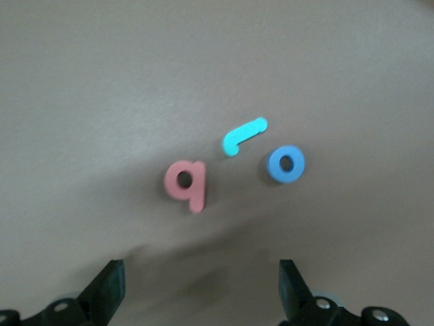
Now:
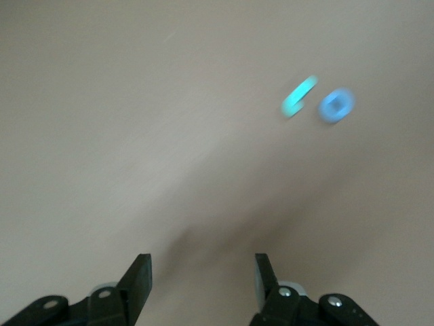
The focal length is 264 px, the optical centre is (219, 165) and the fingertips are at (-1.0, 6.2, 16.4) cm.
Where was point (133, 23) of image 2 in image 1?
out of view
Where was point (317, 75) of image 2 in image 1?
[267, 119]
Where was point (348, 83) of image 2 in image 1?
[301, 140]
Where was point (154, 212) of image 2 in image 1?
out of view
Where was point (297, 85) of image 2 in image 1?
[241, 124]
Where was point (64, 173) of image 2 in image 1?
out of view
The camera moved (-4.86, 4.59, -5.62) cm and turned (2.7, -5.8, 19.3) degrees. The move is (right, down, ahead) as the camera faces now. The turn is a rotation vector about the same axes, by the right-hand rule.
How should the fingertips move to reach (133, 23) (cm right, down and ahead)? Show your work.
In image 1: out of view, so can't triangulate
Depth by eye ≈ 22.7 cm
Right of the camera ≈ -7.4 cm
Down from the camera ≈ -12.4 cm
From the fingertips = (right, down, depth) − fingertips = (-7.4, -12.4, 22.7) − (-1.0, 6.2, 16.4) = (-6.4, -18.6, 6.3) cm
Between the fingers? no
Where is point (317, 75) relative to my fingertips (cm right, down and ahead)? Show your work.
In image 1: (267, 119)
Lens distortion: small
Corrected for the turn = (267, 119) rotated by (-2.7, 5.8, -19.3) degrees = (278, 113)
Shift in x = 278 − 317 = -39 px
Pixels from centre = 278 − 219 = 59 px
Depth = (focal length × move right − pixels from centre × move ahead) ÷ shift = (264 × (-4.86) − 59 × (-5.62)) ÷ (-39) = (-1283.04 − (-331.58)) ÷ (-39) = -951.46 ÷ (-39) = 24.4 cm
Right of the camera ≈ 9.2 cm
Down from the camera ≈ -8.4 cm
From the fingertips = (right, down, depth) − fingertips = (9.2, -8.4, 24.4) − (-1.0, 6.2, 16.4) = (10.2, -14.6, 8.0) cm
Between the fingers? no
